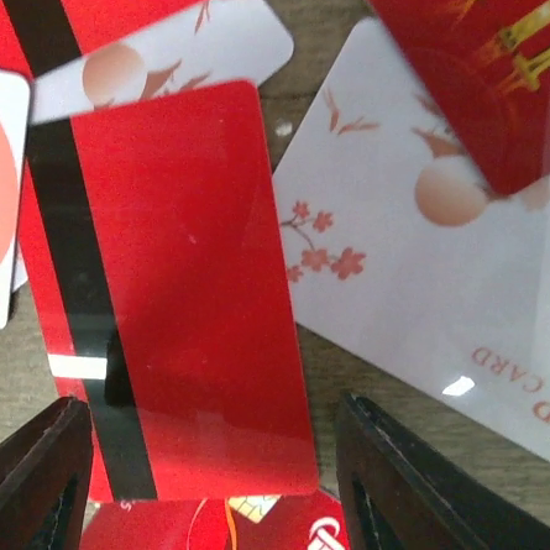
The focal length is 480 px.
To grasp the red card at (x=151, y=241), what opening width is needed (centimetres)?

5.3 centimetres

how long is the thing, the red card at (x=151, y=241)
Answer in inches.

3.3 inches

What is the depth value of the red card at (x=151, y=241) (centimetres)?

9.6 centimetres

